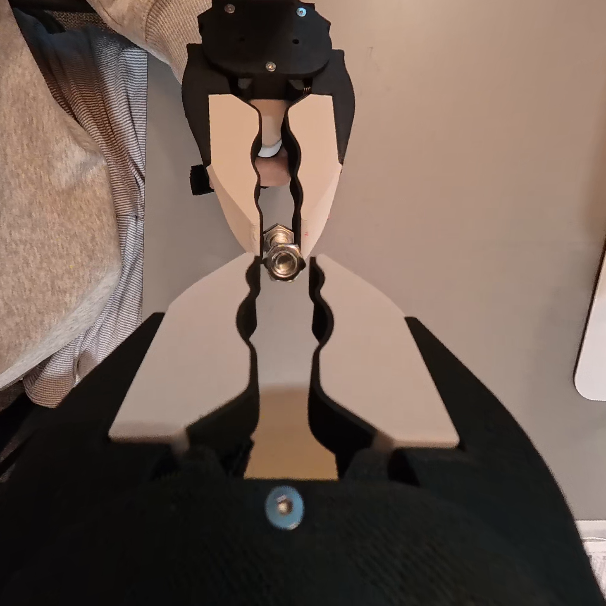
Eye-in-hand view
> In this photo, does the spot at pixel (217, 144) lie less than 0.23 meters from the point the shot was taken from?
Yes.
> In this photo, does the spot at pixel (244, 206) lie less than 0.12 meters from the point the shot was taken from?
No.
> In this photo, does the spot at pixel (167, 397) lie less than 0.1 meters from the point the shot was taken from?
Yes.
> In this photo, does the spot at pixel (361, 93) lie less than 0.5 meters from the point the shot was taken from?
Yes.
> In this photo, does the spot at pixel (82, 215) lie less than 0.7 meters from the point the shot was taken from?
Yes.
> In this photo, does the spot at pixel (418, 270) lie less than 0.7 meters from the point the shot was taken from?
Yes.
